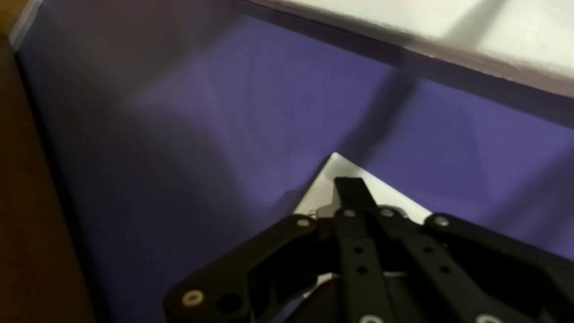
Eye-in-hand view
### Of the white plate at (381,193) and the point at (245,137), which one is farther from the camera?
The point at (245,137) is further.

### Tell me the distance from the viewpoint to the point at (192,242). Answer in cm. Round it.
Its depth is about 25 centimetres.

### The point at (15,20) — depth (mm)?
The camera is 877 millimetres from the point at (15,20).

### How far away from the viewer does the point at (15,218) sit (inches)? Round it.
I'd say 13 inches.

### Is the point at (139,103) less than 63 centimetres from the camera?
yes

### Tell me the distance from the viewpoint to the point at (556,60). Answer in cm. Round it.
About 14 centimetres.

